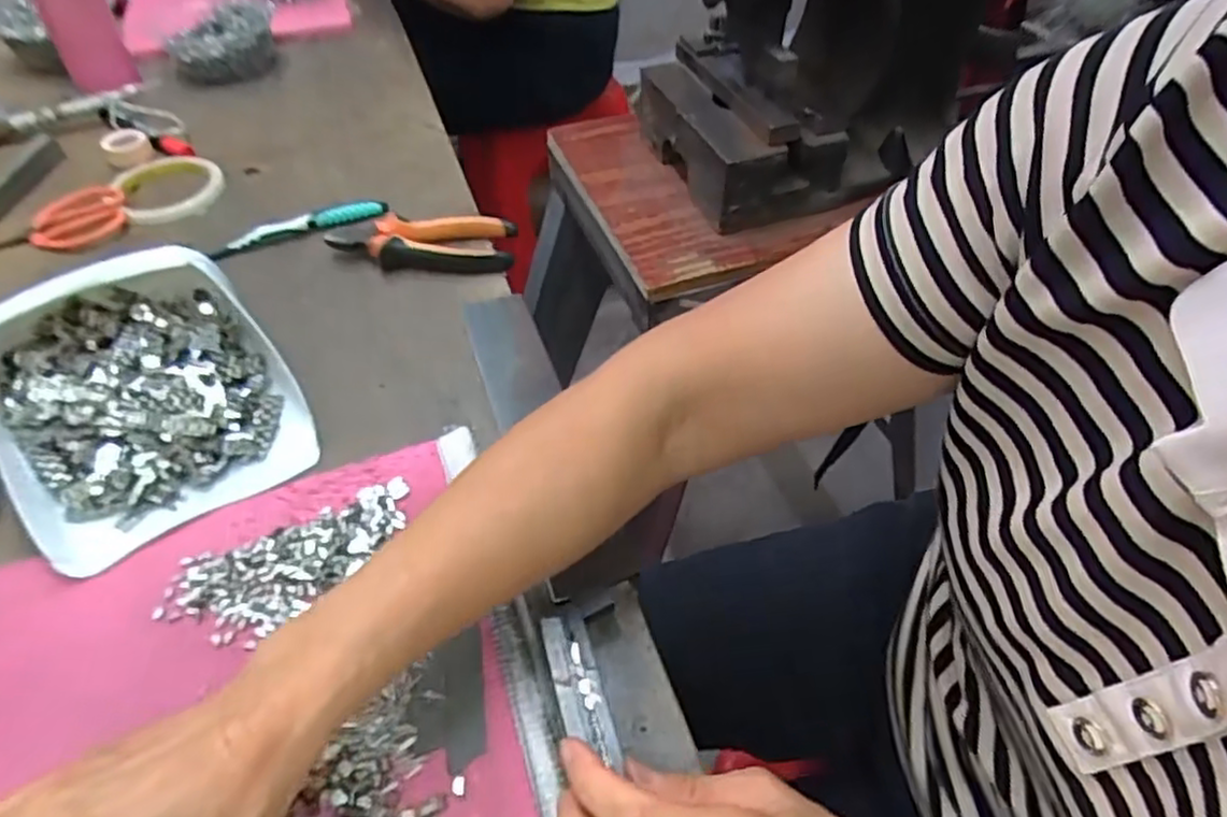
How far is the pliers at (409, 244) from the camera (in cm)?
60.3
